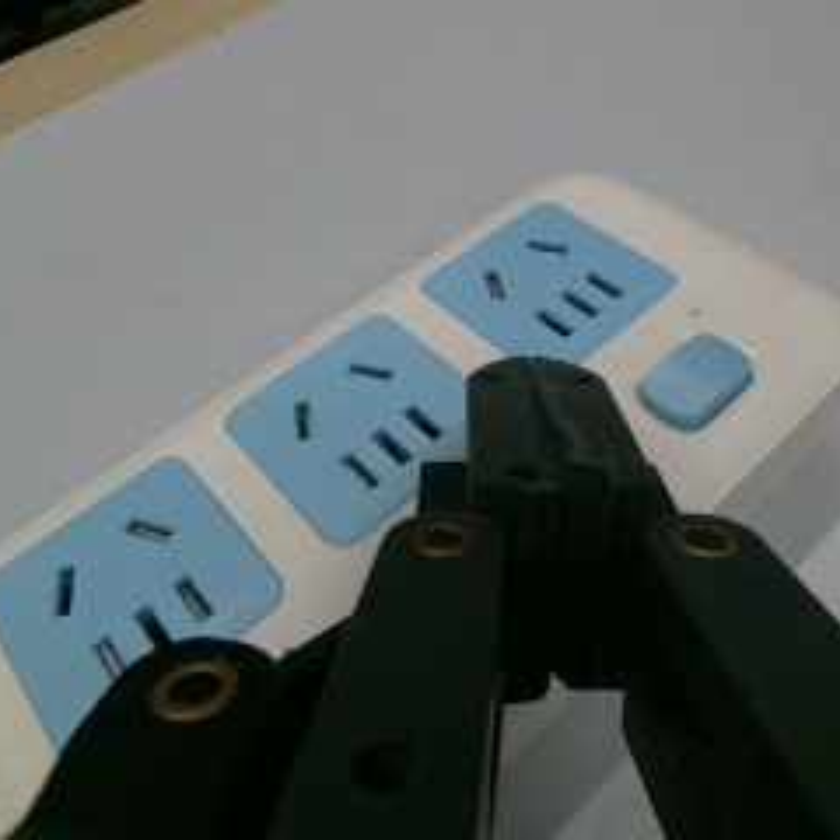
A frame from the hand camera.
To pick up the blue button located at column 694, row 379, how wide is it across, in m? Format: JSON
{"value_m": 0.012}
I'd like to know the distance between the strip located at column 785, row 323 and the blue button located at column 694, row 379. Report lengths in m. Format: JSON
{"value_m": 0.021}
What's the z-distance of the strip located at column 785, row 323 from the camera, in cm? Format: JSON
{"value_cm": 12.6}
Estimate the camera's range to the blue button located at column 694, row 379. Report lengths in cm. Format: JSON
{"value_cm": 11.9}
